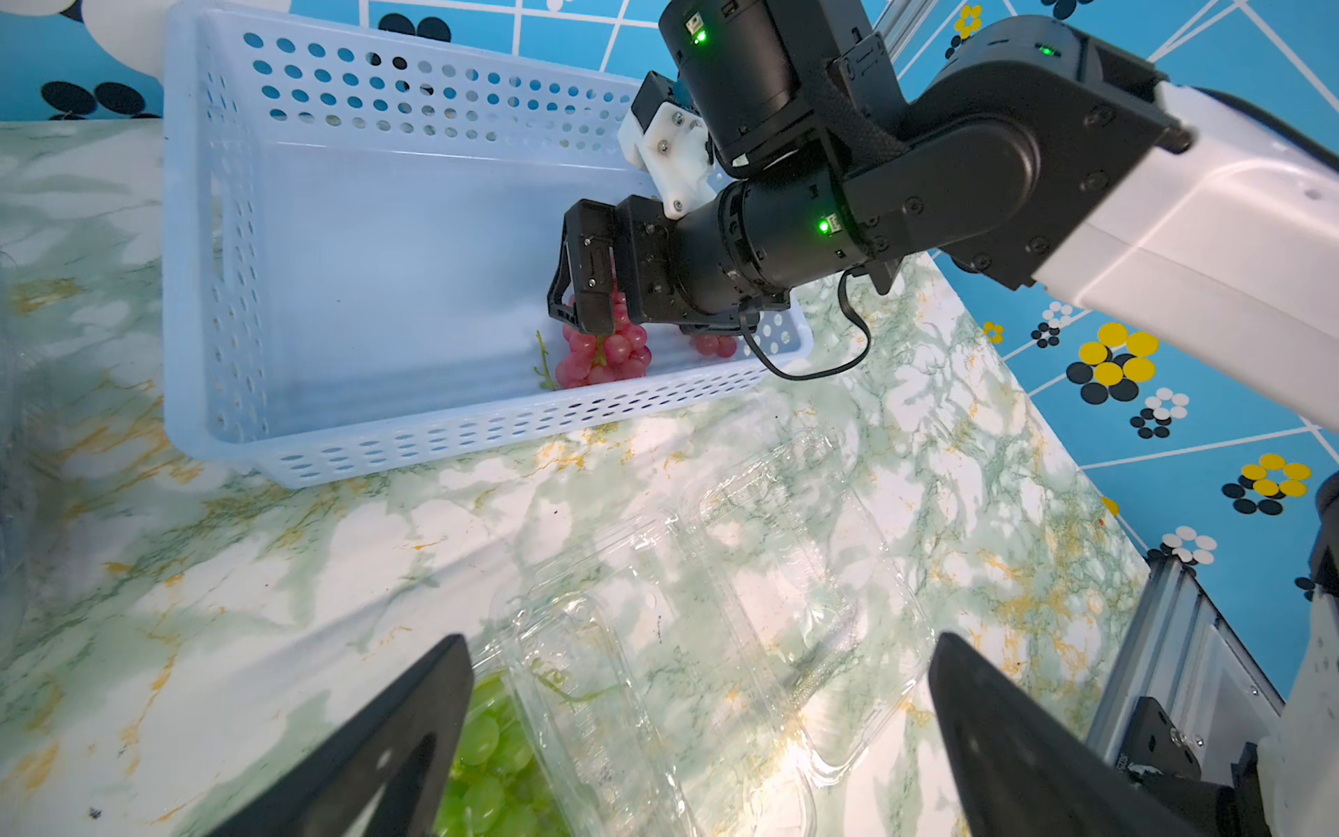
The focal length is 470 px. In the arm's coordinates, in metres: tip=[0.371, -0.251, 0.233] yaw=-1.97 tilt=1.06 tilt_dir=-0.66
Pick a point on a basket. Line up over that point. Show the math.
Basket: pixel (216, 289)
Where the gripper would land: (533, 677)
Error right in the picture ≈ -0.177 m
Error up in the picture ≈ 0.145 m
Picture right, in the arm's axes = (cos(yaw), sin(yaw)) = (cos(-1.97), sin(-1.97)) = (-0.389, -0.921)
Picture up, in the arm's axes = (-sin(yaw), cos(yaw)) = (0.921, -0.389)
Move = error right · picture right + error up · picture up = -0.177 · (-0.389, -0.921) + 0.145 · (0.921, -0.389) = (0.202, 0.107) m
New position = tip + move = (0.371, -0.251) + (0.202, 0.107) = (0.573, -0.144) m
Distance to move = √(0.202² + 0.107²) = 0.229 m
Lined up before the move (within 0.02 m)? 0.229 ≥ 0.02, so no
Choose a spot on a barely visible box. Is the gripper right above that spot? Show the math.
Barely visible box: pixel (579, 652)
Where the gripper would land: (533, 677)
Error right in the picture ≈ 0.024 m
Error up in the picture ≈ 0.011 m
Picture right, in the arm's axes = (cos(yaw), sin(yaw)) = (cos(-1.97), sin(-1.97)) = (-0.389, -0.921)
Picture up, in the arm's axes = (-sin(yaw), cos(yaw)) = (0.921, -0.389)
Move = error right · picture right + error up · picture up = 0.024 · (-0.389, -0.921) + 0.011 · (0.921, -0.389) = (0.001, -0.026) m
New position = tip + move = (0.371, -0.251) + (0.001, -0.026) = (0.372, -0.277) m
Distance to move = √(0.001² + (-0.026)²) = 0.026 m
Lined up (within 0.02 m)? 0.026 ≥ 0.02, so no
